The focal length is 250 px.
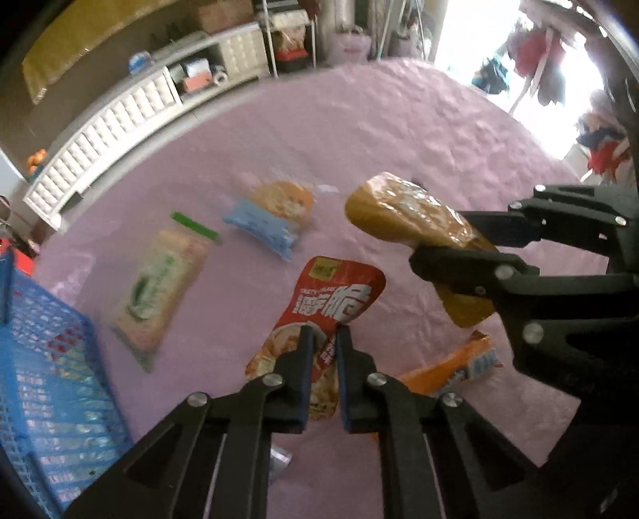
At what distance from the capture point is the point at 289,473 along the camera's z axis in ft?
0.397

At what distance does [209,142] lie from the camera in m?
0.253

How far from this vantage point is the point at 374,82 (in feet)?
1.002

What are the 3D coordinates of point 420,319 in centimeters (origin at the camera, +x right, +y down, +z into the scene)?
(6.9, 3.7, 16.2)

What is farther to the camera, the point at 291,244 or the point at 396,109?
the point at 396,109

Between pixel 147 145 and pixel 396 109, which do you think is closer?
pixel 396 109

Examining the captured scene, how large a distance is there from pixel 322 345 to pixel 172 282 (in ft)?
0.464

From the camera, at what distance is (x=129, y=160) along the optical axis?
37.21 inches

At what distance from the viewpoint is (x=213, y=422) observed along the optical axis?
0.200ft

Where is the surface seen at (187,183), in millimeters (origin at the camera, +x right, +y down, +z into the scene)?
(-148, -92, 225)

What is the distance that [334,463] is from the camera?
12.4cm

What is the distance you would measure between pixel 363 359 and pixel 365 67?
1.553ft

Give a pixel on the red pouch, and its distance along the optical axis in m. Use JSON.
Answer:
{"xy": [340, 296], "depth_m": 0.130}

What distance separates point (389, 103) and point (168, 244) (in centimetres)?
32.1

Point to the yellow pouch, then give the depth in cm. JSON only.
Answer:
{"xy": [411, 216], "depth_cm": 9.6}

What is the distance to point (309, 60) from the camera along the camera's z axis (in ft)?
3.781

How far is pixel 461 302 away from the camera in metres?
0.096

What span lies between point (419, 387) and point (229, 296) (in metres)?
0.145

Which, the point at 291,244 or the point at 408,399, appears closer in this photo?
the point at 408,399
